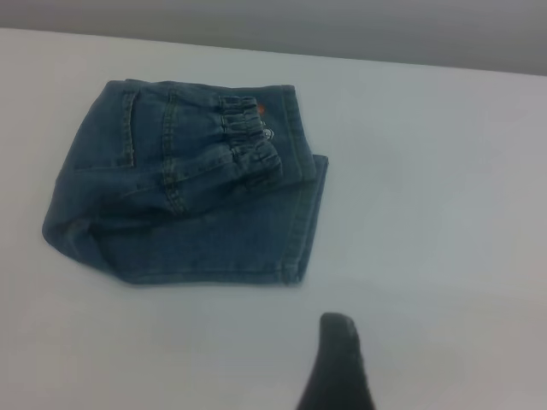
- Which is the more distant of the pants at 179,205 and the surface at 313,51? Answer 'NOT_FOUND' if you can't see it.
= surface at 313,51
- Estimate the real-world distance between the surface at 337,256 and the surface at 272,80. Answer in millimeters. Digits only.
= 305
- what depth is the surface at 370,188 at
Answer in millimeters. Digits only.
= 581
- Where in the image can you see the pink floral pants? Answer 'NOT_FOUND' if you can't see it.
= NOT_FOUND
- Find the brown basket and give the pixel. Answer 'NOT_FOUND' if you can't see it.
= NOT_FOUND
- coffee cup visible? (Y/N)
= N
